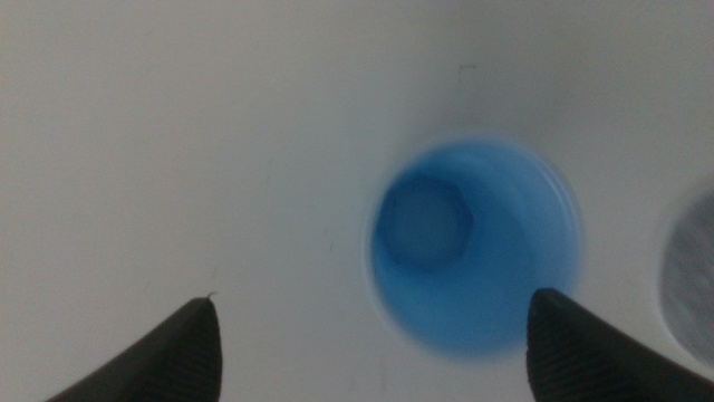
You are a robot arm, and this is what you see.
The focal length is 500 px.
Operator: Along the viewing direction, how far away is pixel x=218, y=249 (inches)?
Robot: 9.0 in
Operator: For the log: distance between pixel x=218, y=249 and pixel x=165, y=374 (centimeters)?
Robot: 14.2 cm
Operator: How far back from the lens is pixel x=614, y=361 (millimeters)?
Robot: 83 mm
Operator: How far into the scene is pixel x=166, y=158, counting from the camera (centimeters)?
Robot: 22.5 cm
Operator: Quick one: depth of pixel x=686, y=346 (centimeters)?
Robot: 24.2 cm
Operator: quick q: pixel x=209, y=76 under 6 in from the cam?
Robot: no
